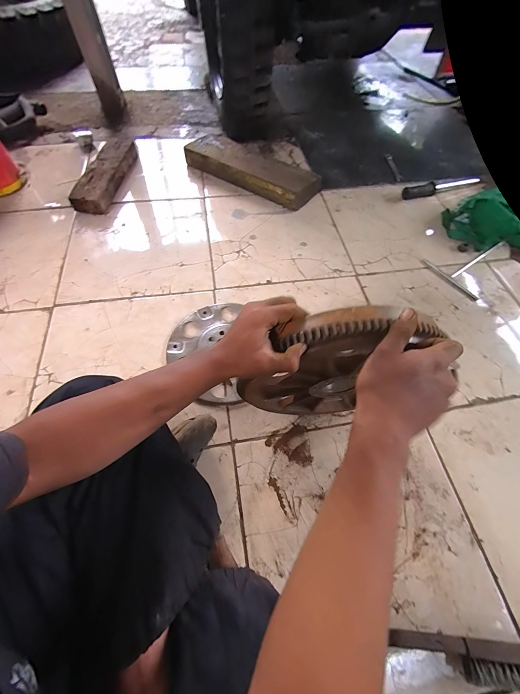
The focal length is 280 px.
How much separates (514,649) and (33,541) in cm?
67.0

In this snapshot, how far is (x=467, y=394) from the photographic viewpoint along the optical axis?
635 millimetres

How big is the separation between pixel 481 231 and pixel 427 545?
85.7cm

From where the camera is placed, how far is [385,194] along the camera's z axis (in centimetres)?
99.2

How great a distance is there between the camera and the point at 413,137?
3.774ft

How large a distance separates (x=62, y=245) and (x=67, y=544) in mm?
817

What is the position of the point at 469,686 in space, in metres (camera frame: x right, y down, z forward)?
(0.299, 0.484, 0.405)

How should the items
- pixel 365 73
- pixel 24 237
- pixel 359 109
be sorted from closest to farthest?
pixel 24 237, pixel 359 109, pixel 365 73

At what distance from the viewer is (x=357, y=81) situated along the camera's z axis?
4.734 feet

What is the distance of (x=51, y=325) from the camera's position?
69.7 cm

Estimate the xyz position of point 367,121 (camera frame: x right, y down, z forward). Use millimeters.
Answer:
(487, -1016, 1282)

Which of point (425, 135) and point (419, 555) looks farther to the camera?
point (425, 135)

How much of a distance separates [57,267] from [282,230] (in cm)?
65.7

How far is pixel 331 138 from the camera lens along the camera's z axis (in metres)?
1.190

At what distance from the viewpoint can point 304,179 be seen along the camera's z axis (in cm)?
89.6

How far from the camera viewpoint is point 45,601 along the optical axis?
308 millimetres

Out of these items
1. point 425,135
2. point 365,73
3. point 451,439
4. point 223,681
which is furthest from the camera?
point 365,73

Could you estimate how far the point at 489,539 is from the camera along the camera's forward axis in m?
0.505

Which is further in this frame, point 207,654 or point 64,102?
point 64,102

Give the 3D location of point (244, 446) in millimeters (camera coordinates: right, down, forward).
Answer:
(-31, 200, 572)

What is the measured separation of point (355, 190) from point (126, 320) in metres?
0.881

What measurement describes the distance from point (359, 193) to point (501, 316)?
0.598m

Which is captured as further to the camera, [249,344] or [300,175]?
[300,175]
